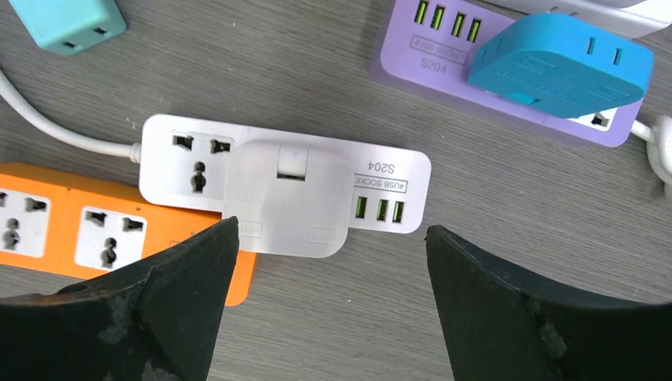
How much farther forward along the tool axis is the teal plug than the fingertips? [cm] A rough figure will do. Return JSON.
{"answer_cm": 9}
From the wrist camera view, is the white power strip near column 189, row 144 on the gripper's left side? Return JSON.
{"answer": true}
From the tips of the fingers, how far forward along the approach axis is the white power strip near column 189, row 144? [cm] A rough figure will do. Return JSON.
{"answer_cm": 5}
how far left or right do the fingers have to go to be in line with the teal plug
[cm] A rough figure will do. Return JSON. Positive means right.
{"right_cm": -13}
